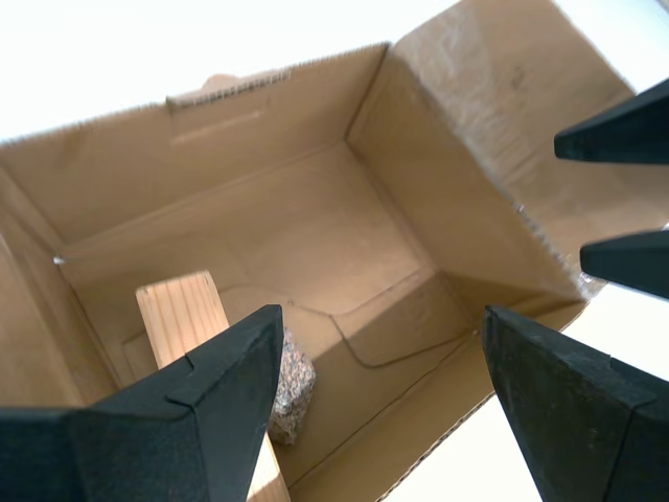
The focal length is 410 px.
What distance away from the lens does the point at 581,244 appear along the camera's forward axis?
0.226 metres

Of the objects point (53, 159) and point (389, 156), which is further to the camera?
point (389, 156)

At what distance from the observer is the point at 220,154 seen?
0.847 ft

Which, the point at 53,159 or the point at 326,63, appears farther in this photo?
the point at 326,63

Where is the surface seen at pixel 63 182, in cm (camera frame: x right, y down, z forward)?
(-14.0, -3.6, 20.2)

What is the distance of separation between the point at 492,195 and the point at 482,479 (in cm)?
18.9

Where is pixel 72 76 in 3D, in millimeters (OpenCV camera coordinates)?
(-201, -132, 302)

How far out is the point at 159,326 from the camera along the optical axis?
190 millimetres

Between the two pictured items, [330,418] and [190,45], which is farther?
[190,45]

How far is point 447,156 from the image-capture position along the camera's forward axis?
10.23 inches

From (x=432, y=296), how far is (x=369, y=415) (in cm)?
10.0

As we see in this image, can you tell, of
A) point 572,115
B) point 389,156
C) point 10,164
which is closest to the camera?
point 10,164

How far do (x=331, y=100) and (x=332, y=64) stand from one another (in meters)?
0.037

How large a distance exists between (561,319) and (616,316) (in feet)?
0.515

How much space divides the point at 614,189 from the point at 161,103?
0.237 metres

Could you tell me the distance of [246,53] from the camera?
1.157ft

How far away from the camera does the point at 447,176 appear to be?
268 millimetres

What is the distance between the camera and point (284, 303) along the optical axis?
280 millimetres

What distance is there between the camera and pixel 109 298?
0.816ft

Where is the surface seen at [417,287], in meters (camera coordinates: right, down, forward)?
(0.056, 0.025, 0.314)

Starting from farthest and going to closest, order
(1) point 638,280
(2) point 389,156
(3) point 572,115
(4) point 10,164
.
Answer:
(2) point 389,156, (3) point 572,115, (4) point 10,164, (1) point 638,280

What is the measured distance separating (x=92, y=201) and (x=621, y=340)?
0.403 meters

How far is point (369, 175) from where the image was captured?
1.106ft
